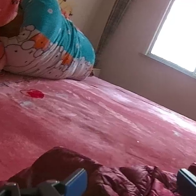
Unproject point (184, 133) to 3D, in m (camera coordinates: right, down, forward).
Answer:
(0.403, 0.160, 0.815)

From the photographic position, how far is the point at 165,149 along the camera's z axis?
0.527 m

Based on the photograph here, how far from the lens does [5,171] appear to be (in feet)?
0.815

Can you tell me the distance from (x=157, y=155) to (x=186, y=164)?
3.63 inches

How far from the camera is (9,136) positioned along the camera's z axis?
342 mm

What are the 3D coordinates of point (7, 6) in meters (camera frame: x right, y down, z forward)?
(-0.276, -0.277, 0.477)

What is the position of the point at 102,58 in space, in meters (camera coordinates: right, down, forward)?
(0.041, -0.519, 2.523)

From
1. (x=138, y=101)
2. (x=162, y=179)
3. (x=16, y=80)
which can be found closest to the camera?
(x=162, y=179)

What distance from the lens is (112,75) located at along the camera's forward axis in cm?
247.9

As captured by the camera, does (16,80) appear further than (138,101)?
No

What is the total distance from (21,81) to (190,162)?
64.0 cm

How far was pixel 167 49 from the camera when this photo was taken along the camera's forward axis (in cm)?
232.3

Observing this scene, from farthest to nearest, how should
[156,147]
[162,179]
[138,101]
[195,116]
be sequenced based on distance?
[195,116] → [138,101] → [156,147] → [162,179]

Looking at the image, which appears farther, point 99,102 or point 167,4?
point 167,4

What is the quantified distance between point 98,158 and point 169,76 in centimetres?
212.0

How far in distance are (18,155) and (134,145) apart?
31.4cm

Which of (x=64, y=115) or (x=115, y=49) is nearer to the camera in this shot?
(x=64, y=115)

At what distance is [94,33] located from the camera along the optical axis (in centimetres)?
252.8

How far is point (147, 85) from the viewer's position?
2.347m

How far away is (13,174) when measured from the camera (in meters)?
0.250

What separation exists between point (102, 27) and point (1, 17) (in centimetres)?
215.8

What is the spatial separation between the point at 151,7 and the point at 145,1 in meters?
0.127

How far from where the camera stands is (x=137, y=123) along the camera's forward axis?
684 millimetres
